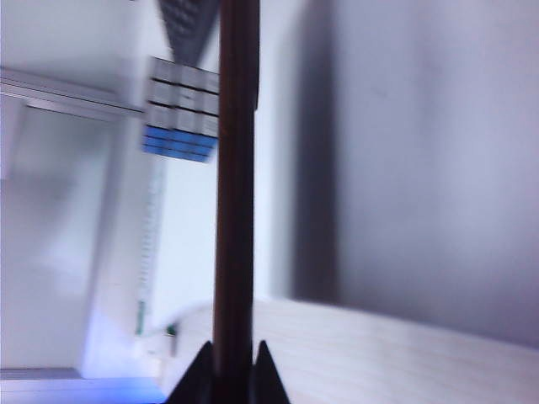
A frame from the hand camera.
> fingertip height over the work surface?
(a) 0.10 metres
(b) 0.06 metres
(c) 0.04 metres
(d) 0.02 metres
c
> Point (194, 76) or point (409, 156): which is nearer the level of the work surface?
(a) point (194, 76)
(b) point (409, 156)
b
